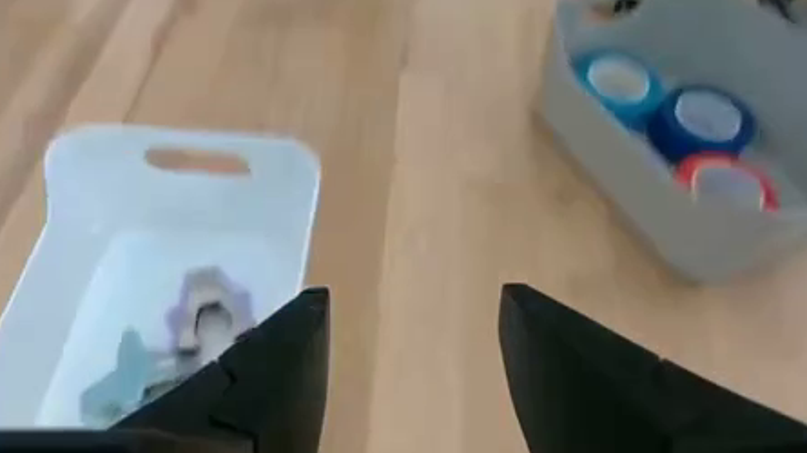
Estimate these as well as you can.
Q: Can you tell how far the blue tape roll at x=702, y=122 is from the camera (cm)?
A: 39.3 centimetres.
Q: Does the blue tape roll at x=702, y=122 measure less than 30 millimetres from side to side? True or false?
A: False.
